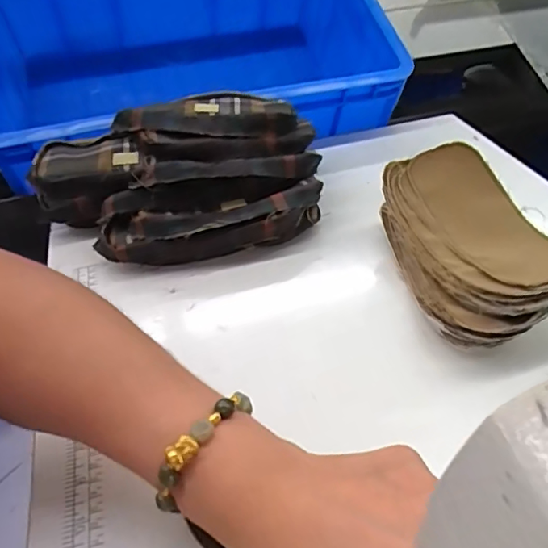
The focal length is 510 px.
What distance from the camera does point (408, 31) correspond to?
3.261 ft

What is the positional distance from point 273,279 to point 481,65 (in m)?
1.939

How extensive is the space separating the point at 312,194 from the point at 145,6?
517 mm

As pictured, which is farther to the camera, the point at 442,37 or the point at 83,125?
the point at 442,37

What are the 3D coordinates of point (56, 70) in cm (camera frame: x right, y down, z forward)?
(-36.8, -34.4, 85.7)

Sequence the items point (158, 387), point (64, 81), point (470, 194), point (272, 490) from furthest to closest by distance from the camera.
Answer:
1. point (64, 81)
2. point (470, 194)
3. point (158, 387)
4. point (272, 490)

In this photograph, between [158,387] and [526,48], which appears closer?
[158,387]

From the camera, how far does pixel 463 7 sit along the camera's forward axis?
100.5 centimetres

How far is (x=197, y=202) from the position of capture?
1.570ft

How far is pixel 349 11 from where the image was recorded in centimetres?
77.5

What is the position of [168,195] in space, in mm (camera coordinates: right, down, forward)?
(-98, -73, 471)

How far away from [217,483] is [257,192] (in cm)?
31.4

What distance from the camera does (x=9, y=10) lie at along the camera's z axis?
0.789 metres

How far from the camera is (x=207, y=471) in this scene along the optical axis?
0.231 metres

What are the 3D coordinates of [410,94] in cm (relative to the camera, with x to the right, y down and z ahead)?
(27.6, -36.2, 102.8)

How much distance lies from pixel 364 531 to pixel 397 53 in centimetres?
58.0

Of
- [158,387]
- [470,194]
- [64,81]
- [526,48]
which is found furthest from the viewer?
[526,48]

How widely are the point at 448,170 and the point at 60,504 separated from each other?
0.411 metres

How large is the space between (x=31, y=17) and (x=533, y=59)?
869 millimetres

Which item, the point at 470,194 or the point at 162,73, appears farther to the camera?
the point at 162,73

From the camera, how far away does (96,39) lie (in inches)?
32.95

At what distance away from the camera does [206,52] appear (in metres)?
0.917

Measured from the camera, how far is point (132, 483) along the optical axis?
0.324 m
